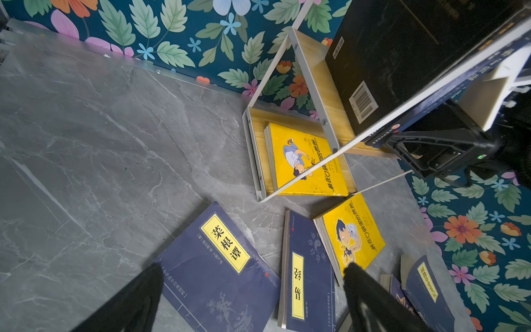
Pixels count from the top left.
(1) Reading the picture as a north-up map, is the yellow book at x=296, y=149 further north than the navy book at x=222, y=285?
Solution: yes
(2) Measuring in pixels up from the bottom edge of the photo, is the yellow book at x=296, y=149 at a greater height than the navy book at x=222, y=285?
Solution: yes
